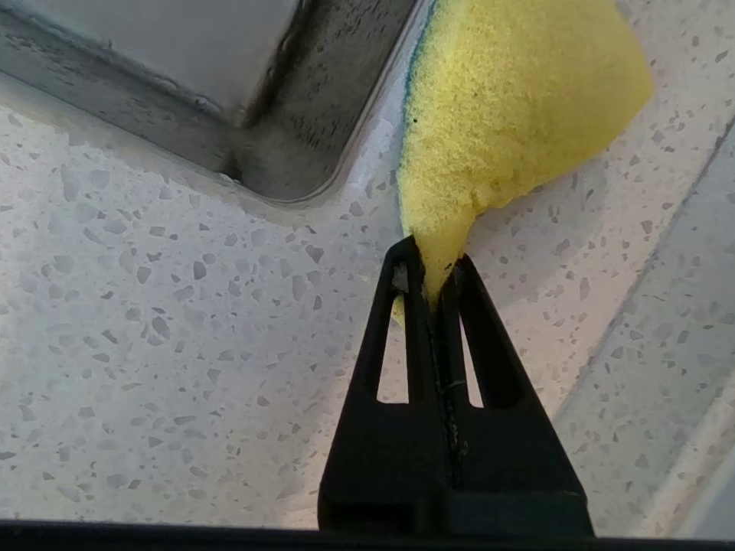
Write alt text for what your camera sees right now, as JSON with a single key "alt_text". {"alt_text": "A black gripper pinching a yellow sponge on a pale speckled countertop beside a metal sink"}
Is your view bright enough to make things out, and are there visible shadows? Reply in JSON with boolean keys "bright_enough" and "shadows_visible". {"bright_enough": true, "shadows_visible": true}
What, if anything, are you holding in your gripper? I'm holding a yellow sponge by one end.
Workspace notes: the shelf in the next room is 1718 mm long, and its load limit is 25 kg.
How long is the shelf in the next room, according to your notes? The shelf in the next room is 1718 mm long.
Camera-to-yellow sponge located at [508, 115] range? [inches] Maybe 4.5 in.
